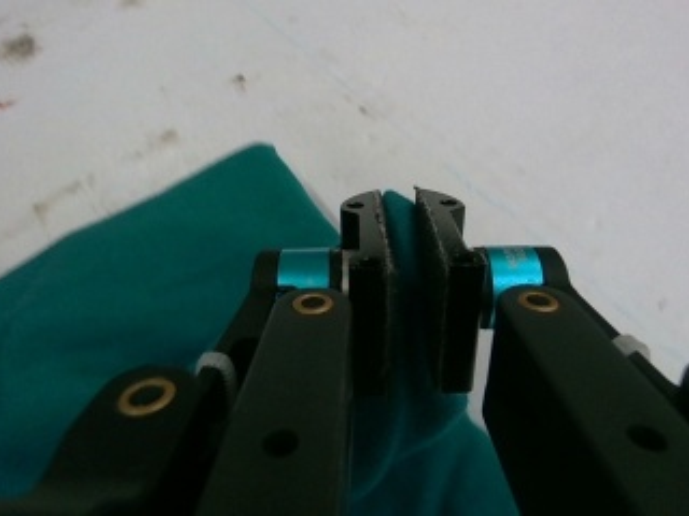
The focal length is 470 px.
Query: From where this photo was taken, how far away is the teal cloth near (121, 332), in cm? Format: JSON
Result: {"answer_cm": 16.8}
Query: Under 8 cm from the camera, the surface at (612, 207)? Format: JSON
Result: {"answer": false}
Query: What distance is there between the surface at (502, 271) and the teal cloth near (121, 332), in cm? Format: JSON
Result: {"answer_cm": 13.7}
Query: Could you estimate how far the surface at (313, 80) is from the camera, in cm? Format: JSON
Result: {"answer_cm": 25.1}
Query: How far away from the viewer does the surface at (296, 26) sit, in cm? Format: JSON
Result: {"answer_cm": 27.8}
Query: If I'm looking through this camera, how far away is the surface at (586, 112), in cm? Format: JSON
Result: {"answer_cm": 21.5}
